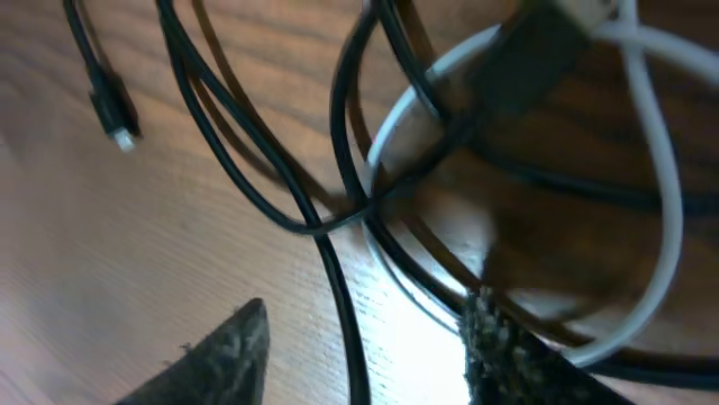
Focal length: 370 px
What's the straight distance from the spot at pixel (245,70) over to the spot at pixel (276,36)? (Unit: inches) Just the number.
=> 0.7
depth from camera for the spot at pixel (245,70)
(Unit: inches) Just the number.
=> 4.9
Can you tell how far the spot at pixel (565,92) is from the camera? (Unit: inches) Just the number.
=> 3.3
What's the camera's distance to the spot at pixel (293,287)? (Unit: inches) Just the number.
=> 5.4
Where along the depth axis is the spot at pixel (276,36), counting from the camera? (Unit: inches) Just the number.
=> 4.5
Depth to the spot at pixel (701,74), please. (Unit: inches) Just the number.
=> 2.9
